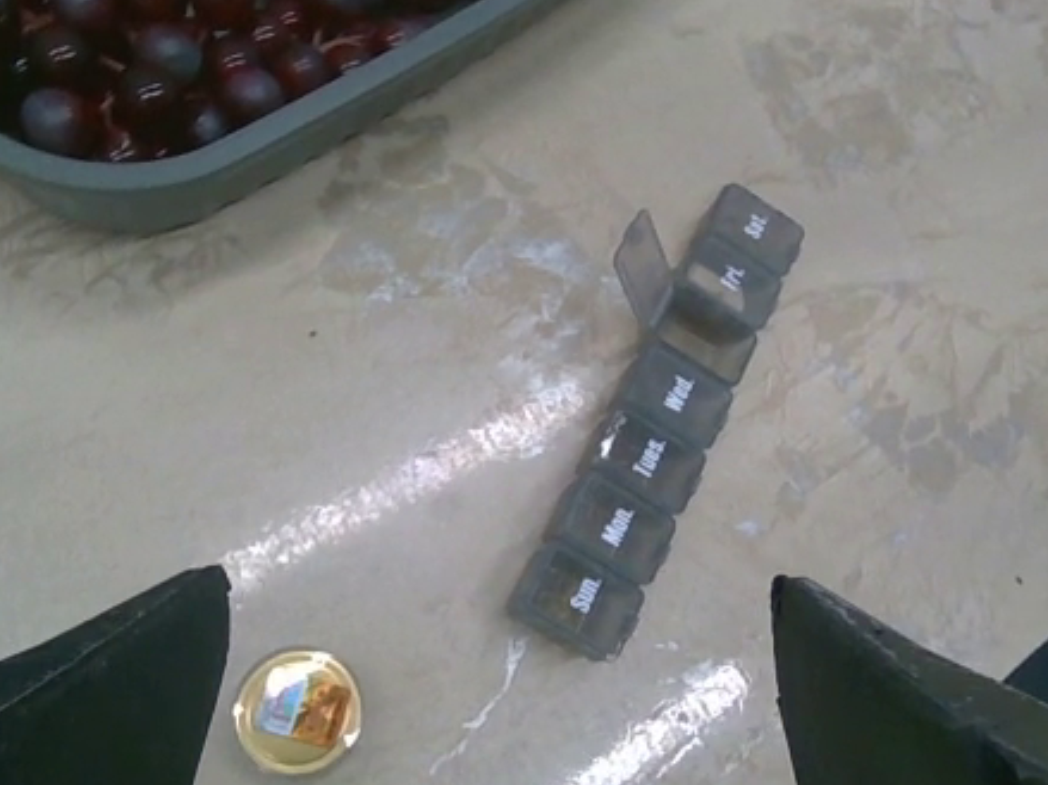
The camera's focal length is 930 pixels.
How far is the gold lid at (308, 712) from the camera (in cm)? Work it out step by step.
Actual size ~ 3.8 cm
Edges: (232, 712), (361, 712)
Size in pixels = 361 - 232 = 129 px
Distance from the camera = focal length * actual size / size in pixels = 930 * 3.8 / 129 = 27.4 cm
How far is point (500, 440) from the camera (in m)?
0.34
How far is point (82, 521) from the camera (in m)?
0.29
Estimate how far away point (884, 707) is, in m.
0.10
